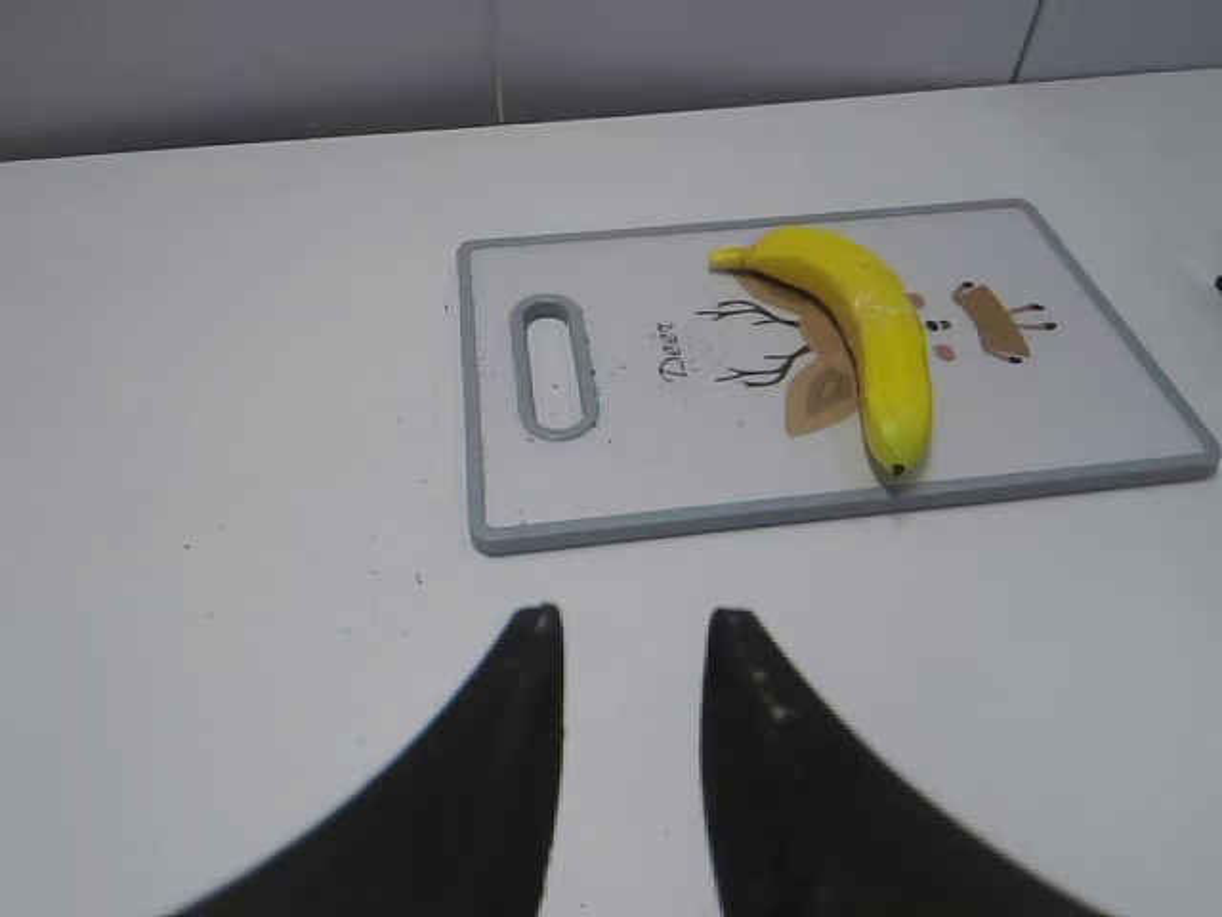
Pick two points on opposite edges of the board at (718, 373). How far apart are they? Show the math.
Real size ≈ 36.5 cm
Endpoints: (464, 399), (1131, 333)
Size in the image = √((1131 - 464)² + (399 - 333)²) = 670 px
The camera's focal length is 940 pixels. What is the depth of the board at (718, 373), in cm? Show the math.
Depth = focal length × real size / size in the image = 940 × 36.5 / 670 = 51.2 cm
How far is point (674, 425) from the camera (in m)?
0.47
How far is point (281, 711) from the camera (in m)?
0.37
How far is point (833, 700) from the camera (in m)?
0.38
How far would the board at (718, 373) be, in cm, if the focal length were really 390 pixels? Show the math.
Depth = focal length × real size / size in the image = 390 × 36.5 / 670 = 21.2 cm
